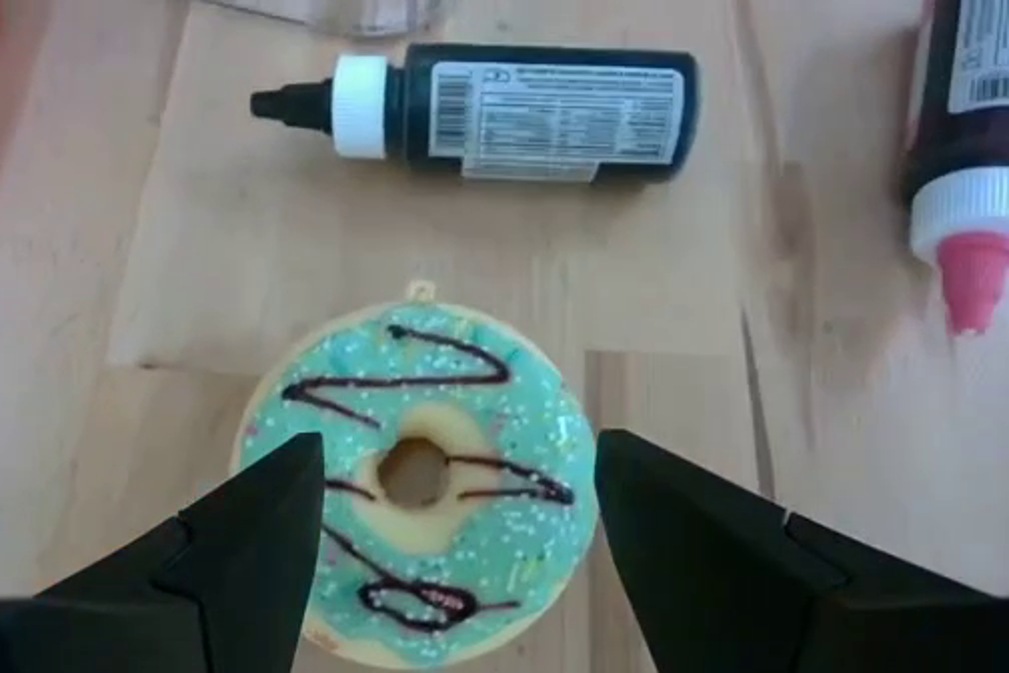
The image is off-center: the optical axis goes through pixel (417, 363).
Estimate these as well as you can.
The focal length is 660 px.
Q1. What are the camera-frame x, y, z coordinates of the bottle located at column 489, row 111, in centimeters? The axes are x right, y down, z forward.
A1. [2.0, -6.3, 16.7]

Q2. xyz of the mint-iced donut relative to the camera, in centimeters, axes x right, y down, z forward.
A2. [0.6, 4.3, 12.9]

